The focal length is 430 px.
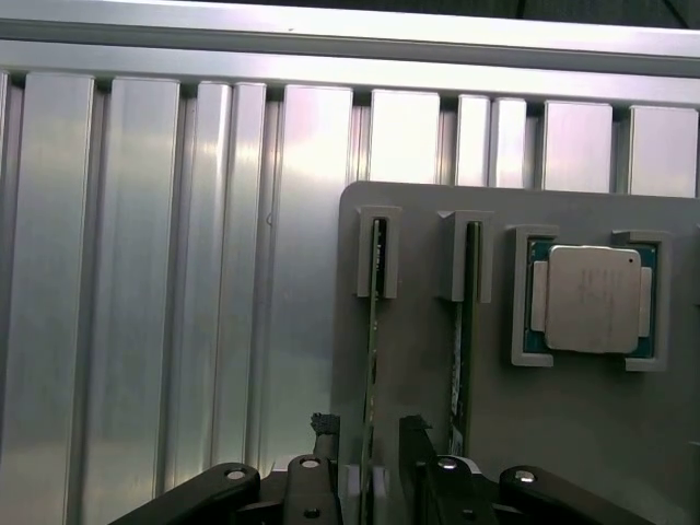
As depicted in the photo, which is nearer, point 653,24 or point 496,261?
point 496,261

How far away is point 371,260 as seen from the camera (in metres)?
0.17

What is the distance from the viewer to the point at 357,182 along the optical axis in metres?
0.19

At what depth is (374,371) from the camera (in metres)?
0.18

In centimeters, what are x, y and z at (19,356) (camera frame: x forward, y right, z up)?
(19.0, -14.7, -4.0)

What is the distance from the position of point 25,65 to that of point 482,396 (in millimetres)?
251

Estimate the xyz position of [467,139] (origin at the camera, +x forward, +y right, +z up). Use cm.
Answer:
(19.5, 5.4, 5.8)

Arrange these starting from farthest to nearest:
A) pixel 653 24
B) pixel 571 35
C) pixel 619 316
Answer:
pixel 653 24
pixel 571 35
pixel 619 316

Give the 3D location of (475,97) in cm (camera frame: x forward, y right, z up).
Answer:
(19.6, 5.8, 7.8)

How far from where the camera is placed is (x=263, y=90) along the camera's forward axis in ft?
0.64

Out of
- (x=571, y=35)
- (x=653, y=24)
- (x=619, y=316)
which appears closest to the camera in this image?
(x=619, y=316)

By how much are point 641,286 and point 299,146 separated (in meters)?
0.16

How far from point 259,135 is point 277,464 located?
0.481 feet

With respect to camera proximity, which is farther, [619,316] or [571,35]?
[571,35]

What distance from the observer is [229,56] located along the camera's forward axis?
19.4cm

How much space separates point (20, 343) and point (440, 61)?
23.0cm

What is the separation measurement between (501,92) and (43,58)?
0.683 ft

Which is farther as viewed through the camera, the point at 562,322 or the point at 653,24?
the point at 653,24

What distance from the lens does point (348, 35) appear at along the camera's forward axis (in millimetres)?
194

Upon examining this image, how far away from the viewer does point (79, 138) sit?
0.19 meters

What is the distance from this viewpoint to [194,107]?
19.7 centimetres

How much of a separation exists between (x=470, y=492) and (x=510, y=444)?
112 mm

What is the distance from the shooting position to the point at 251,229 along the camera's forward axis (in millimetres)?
192
